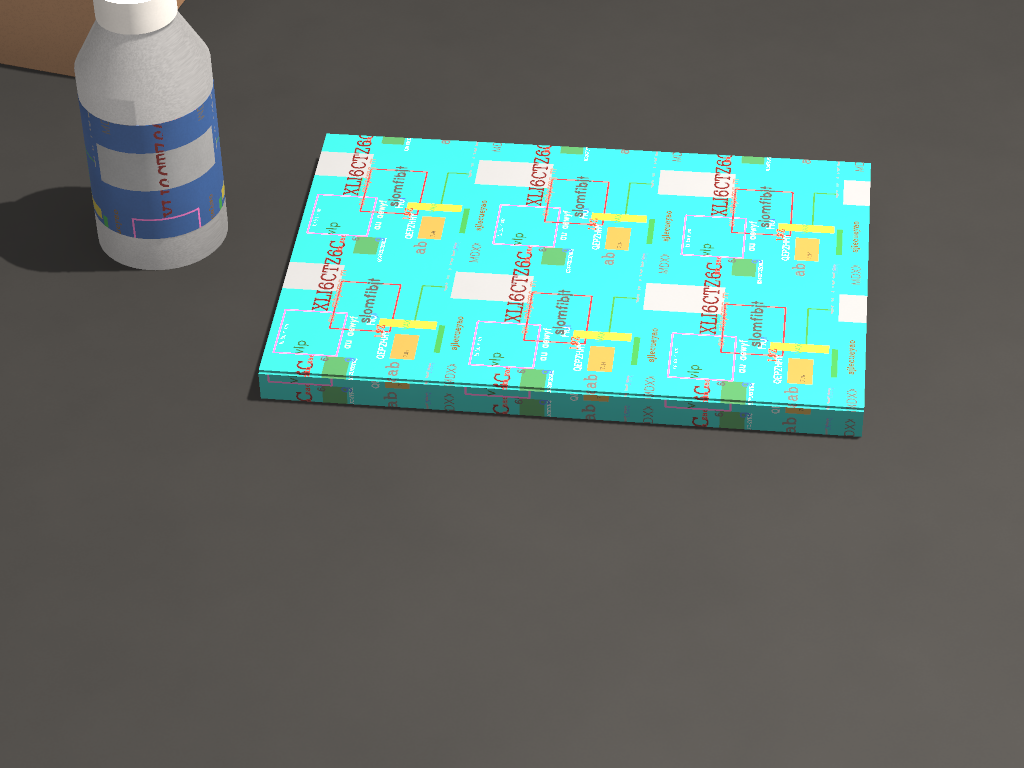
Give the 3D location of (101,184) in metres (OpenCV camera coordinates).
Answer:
(-0.154, -0.075, 1.032)

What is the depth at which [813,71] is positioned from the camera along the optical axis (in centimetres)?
114.4

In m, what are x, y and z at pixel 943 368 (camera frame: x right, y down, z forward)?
(0.157, -0.006, 0.997)

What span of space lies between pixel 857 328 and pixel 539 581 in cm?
16.5

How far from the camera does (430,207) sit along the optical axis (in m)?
1.055

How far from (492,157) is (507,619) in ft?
0.796

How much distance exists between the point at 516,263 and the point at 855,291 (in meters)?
0.126

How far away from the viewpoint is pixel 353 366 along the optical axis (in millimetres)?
984

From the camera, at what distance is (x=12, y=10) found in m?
1.136

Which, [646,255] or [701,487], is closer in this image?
[701,487]

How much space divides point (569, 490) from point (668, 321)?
0.086 meters

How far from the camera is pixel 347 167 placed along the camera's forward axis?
3.531 feet

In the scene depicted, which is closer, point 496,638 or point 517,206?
point 496,638

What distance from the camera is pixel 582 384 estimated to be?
38.36 inches

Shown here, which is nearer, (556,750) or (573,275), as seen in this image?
(556,750)

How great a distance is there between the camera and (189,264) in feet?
3.448

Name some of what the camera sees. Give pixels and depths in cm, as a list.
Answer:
- book (578,285): 101.7 cm

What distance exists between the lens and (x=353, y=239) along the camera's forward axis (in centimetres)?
104.1
